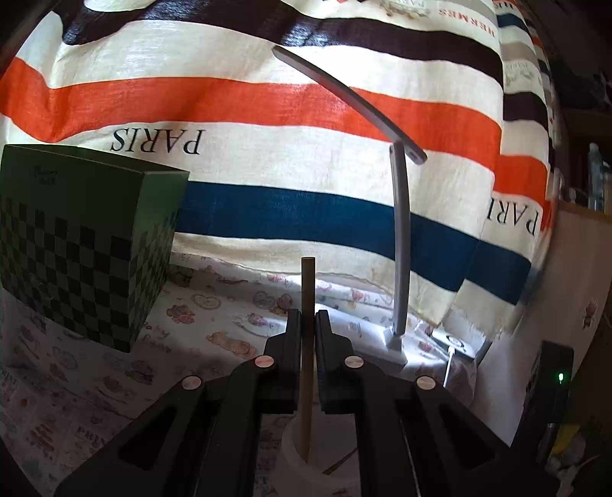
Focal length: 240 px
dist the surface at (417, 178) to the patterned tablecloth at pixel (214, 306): 11 in
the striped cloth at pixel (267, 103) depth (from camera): 9 in
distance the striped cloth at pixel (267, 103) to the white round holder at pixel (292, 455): 15 in
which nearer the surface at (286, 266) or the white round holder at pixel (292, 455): The white round holder at pixel (292, 455)
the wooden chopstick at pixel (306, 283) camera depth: 5 in
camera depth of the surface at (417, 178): 9 in
